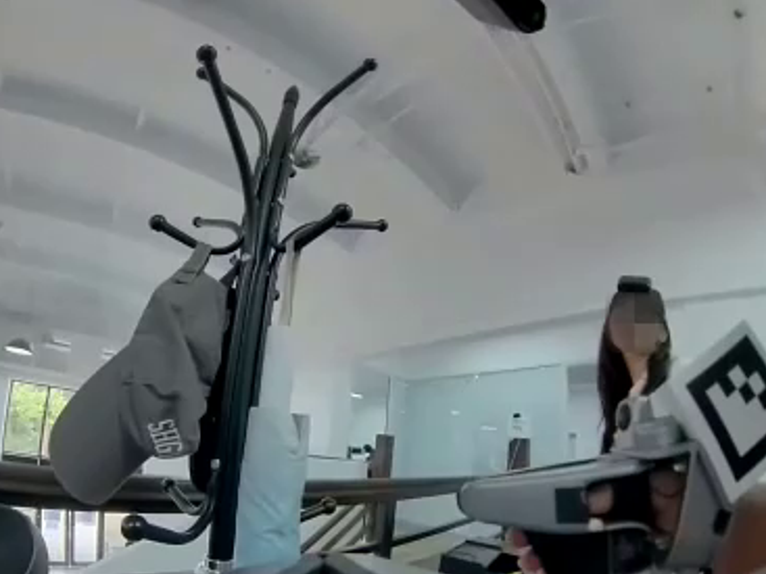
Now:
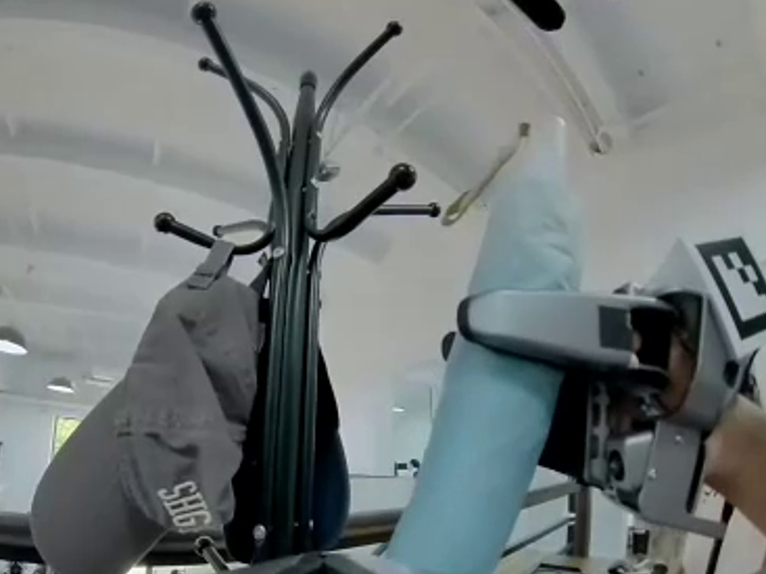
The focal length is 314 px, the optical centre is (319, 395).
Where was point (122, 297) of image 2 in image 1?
[89, 261]
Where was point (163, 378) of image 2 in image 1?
[157, 347]
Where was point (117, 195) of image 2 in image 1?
[96, 157]
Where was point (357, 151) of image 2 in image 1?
[339, 143]
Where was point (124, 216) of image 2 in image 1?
[100, 179]
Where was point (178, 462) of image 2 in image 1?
[163, 404]
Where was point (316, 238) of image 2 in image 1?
[276, 249]
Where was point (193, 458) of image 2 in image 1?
[174, 402]
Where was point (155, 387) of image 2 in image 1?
[151, 353]
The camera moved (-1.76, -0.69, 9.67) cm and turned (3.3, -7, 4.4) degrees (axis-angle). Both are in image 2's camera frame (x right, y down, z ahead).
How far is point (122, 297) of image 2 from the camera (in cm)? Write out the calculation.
In image 1: (89, 261)
Lens distortion: too large to triangulate
Depth ≈ 406.8 cm
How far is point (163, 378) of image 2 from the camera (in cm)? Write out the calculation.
In image 1: (157, 347)
Lens distortion: too large to triangulate
Depth ≈ 18.6 cm
